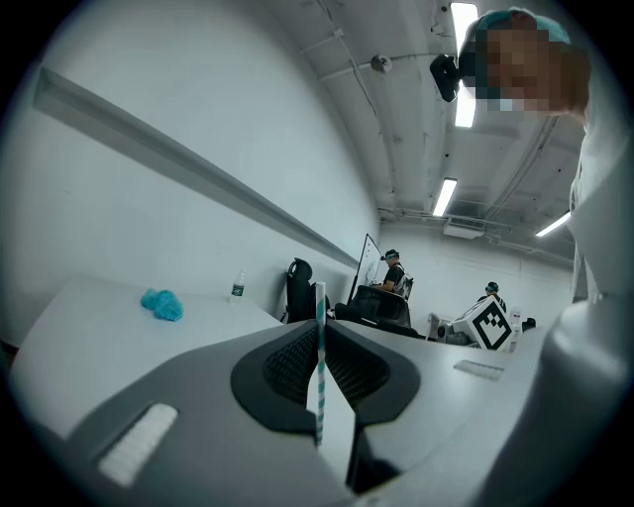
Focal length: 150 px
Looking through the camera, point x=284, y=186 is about 1.15 m away.
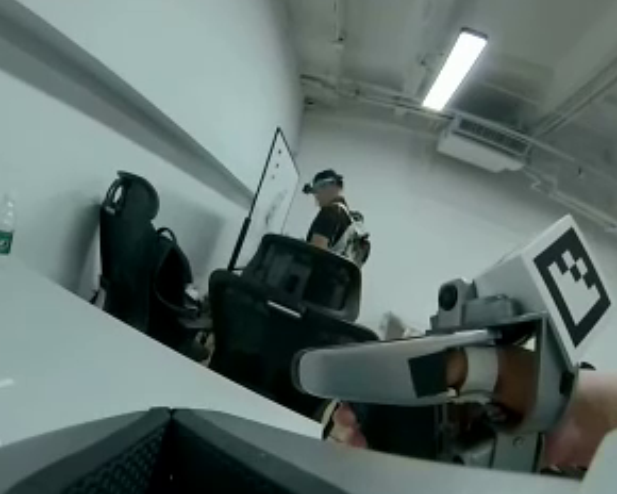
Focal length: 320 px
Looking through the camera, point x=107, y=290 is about 1.14 m away.
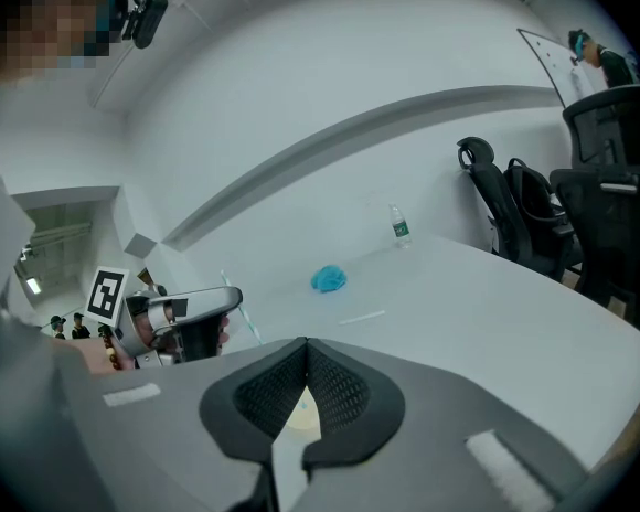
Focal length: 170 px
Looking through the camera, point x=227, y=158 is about 0.88 m away.
